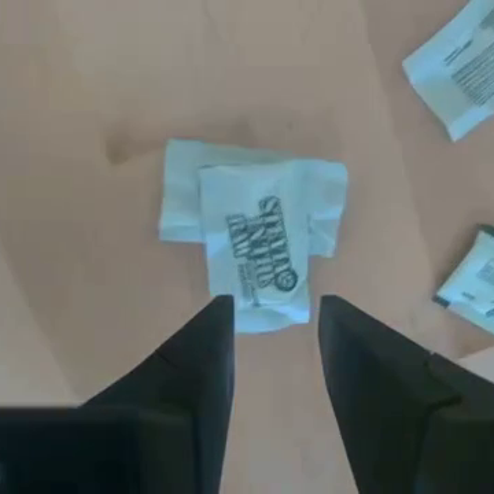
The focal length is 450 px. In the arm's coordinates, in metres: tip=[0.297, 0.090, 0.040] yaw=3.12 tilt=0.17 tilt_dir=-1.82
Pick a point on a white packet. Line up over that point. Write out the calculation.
White packet: pixel (255, 225)
Where the gripper would land: (252, 277)
Error right in the image ≈ 0.001 m
Error up in the image ≈ 0.018 m
Image right, in the arm's axes = (cos(yaw), sin(yaw)) = (cos(3.12), sin(3.12)) = (-1.000, 0.022)
Image up, in the arm's axes = (-sin(yaw), cos(yaw)) = (-0.022, -1.000)
Move = error right × image right + error up × image up = 0.001 × (-1.000, 0.022) + 0.018 × (-0.022, -1.000) = (-0.001, -0.018) m
Goal = tip + move = (0.297, 0.090) + (-0.001, -0.018) = (0.296, 0.072) m
Length of the move = √((-0.001)² + (-0.018)²) = 0.018 m
Already lined up (within 0.02 m)? 0.018 < 0.02, so yes
